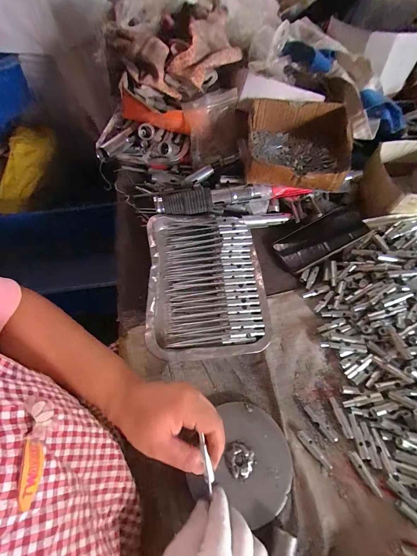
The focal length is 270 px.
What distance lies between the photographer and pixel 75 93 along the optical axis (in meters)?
0.842

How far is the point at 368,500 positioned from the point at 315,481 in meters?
0.065

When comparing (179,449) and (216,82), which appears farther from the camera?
(216,82)

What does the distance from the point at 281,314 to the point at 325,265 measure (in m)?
0.130

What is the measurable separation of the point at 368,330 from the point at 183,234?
33.4 centimetres

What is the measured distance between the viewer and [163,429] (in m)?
0.264

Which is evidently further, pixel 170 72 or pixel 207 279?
pixel 170 72

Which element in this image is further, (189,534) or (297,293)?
(297,293)

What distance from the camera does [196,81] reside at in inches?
19.67

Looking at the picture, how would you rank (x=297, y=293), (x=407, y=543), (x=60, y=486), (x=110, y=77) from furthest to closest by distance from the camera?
1. (x=110, y=77)
2. (x=297, y=293)
3. (x=407, y=543)
4. (x=60, y=486)

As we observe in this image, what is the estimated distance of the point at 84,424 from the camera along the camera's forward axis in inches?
9.86

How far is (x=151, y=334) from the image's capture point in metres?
0.374

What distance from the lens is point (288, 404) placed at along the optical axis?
0.374m

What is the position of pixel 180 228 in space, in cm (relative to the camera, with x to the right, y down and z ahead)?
(-5.1, -9.0, 49.0)

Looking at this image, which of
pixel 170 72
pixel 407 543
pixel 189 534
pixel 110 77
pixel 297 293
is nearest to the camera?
pixel 189 534

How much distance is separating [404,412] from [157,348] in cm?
34.2

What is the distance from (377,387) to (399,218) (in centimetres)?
31.2

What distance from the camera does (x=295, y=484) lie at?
32.7 centimetres

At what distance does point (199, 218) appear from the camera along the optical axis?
50.0 centimetres

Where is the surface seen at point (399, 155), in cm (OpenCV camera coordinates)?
(40.0, -25.7, 56.7)

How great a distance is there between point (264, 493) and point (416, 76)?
0.835m

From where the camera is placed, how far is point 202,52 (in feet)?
1.739

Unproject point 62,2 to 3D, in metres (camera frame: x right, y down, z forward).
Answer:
(-0.322, -0.606, 0.594)
